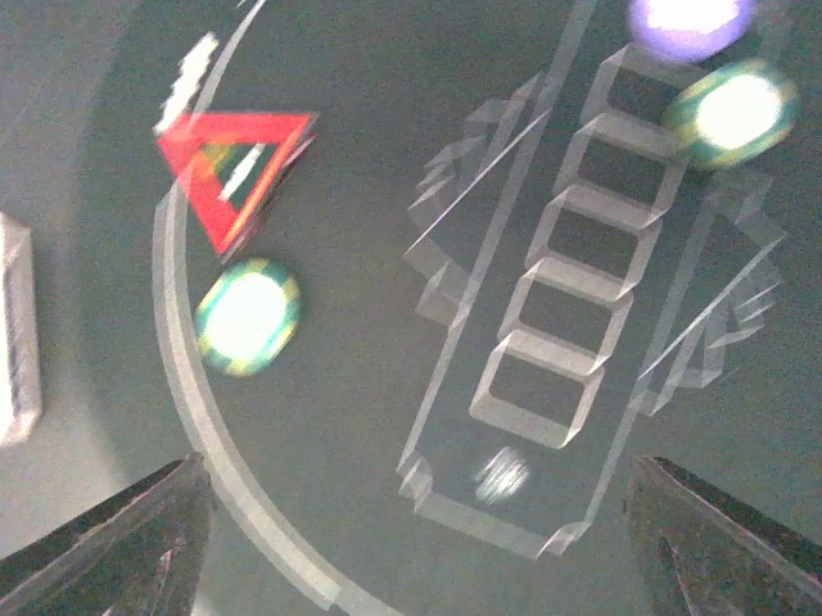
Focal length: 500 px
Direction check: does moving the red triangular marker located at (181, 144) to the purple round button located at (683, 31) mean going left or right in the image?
right

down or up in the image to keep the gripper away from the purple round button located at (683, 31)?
down

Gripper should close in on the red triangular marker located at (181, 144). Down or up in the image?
up

